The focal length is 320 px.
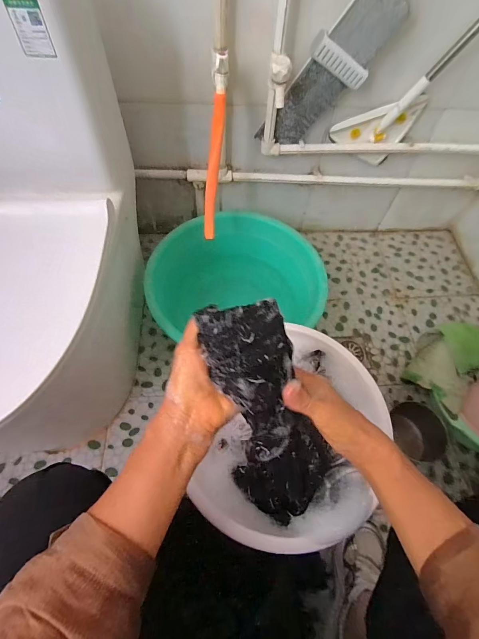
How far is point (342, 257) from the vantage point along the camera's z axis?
45.13 inches

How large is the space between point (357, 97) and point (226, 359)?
33.05 inches

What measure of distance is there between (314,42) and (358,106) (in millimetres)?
206

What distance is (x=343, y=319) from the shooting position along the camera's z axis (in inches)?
40.10

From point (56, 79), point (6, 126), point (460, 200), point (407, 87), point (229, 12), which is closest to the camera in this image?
point (56, 79)

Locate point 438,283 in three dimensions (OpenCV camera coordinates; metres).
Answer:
(0.689, -0.125, 1.108)

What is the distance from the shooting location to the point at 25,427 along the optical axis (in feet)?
2.576

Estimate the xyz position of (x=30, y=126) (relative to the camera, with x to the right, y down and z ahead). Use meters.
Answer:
(-0.377, -0.348, 0.577)

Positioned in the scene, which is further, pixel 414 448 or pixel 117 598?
pixel 414 448

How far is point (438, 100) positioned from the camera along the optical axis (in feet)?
2.755

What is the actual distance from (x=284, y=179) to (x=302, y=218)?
0.188 m

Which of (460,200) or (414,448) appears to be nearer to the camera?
(414,448)

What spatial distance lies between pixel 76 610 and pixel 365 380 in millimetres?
452

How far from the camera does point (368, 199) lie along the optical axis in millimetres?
1089

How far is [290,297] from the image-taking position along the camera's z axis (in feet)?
3.177

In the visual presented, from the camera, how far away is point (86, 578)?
25.1 cm

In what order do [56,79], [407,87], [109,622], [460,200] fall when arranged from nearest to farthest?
[109,622] → [56,79] → [407,87] → [460,200]

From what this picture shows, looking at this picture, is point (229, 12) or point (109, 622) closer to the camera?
point (109, 622)

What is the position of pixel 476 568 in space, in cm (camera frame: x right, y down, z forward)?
(20.2, 21.2, 27.3)

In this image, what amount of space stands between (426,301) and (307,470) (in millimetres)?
867

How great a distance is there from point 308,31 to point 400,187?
0.556 m

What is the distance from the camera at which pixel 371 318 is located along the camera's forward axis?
3.380 feet

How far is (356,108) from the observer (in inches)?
32.52
